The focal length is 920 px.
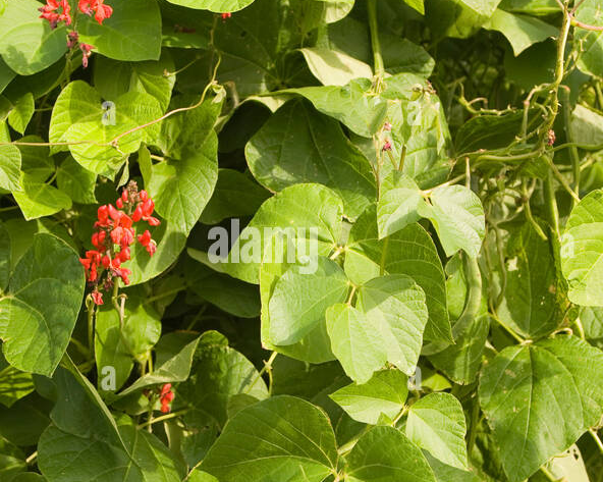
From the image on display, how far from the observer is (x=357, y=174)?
3.27 ft

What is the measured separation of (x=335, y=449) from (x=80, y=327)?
316 millimetres

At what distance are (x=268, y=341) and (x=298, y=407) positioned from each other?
7 cm

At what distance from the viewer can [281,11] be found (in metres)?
1.04

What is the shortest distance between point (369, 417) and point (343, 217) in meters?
0.21

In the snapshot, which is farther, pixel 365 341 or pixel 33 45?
pixel 33 45

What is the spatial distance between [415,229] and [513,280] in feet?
0.63

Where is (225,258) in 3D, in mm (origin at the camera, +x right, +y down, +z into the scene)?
(-81, 19, 971)

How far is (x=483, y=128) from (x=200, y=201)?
0.35 metres

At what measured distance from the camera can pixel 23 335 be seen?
2.88 feet

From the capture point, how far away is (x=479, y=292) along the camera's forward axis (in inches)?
39.5

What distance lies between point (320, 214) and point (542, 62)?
0.39 m

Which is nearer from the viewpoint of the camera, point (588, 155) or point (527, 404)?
point (527, 404)

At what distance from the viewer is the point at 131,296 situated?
0.97 meters

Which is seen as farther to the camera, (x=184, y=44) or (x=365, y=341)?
(x=184, y=44)

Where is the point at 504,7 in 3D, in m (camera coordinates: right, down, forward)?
(0.24, -0.28, 1.13)

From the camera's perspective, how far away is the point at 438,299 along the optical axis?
88cm

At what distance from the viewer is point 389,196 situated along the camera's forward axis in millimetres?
839

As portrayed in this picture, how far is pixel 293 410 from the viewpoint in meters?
0.84

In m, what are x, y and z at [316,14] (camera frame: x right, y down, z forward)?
(0.02, -0.25, 1.02)

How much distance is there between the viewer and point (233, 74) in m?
1.05
